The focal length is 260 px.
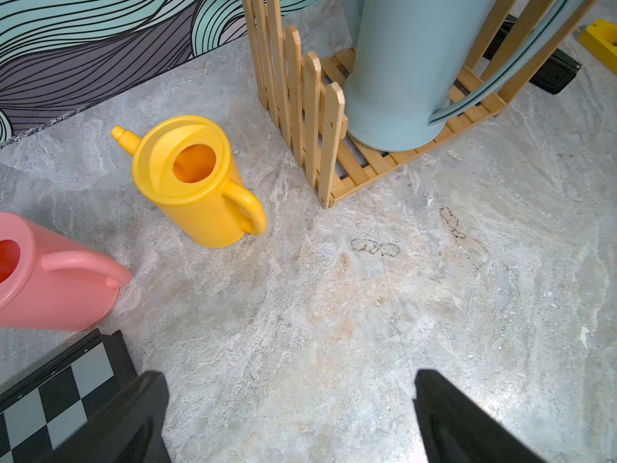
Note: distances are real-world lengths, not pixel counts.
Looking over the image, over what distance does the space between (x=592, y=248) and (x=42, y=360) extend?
0.659m

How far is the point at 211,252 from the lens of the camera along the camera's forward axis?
326 mm

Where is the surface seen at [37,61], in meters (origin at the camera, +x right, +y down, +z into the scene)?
(-0.412, -0.242, 0.365)

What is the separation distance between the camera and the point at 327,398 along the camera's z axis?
0.896 feet

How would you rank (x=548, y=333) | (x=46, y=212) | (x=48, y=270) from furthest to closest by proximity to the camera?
1. (x=46, y=212)
2. (x=548, y=333)
3. (x=48, y=270)

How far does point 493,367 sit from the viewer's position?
28.5cm

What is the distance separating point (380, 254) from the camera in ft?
1.073

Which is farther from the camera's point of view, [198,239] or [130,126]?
[130,126]

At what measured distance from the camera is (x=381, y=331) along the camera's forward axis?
29.7 cm

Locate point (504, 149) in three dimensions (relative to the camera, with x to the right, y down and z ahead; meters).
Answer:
(0.268, -0.105, 0.380)

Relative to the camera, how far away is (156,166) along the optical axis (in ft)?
0.755

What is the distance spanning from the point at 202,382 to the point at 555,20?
41.5cm

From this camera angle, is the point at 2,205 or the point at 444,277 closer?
the point at 444,277

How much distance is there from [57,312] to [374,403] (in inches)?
13.09

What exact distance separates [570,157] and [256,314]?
456mm

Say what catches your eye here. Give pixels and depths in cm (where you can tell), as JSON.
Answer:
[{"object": "yellow container", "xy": [188, 180]}, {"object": "pink container", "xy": [15, 272], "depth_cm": 19.8}]

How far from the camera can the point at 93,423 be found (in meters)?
0.064

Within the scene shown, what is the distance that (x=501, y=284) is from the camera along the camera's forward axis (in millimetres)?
316
